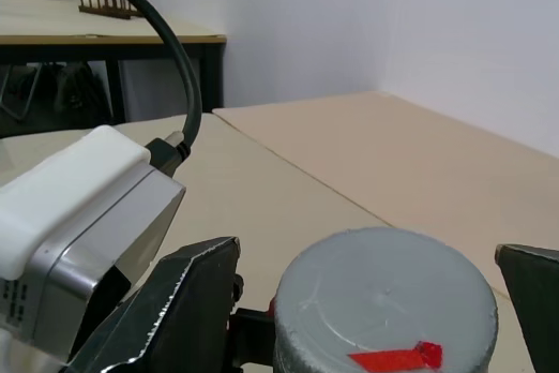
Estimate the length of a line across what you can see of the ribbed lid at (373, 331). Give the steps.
Real span ≈ 4.1 cm
Endpoints: (275, 309), (491, 358)
Span in the image = √((491 − 275)² + (358 − 309)²) = 221 px
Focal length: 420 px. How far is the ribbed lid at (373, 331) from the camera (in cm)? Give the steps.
Depth = focal length × real span / span in the image = 420 × 4.1 / 221 = 7.8 cm
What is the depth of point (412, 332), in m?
0.077
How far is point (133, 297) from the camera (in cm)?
6.8
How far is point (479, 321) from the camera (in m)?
0.083
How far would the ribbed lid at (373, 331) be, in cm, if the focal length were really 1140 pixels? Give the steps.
Depth = focal length × real span / span in the image = 1140 × 4.1 / 221 = 21.1 cm
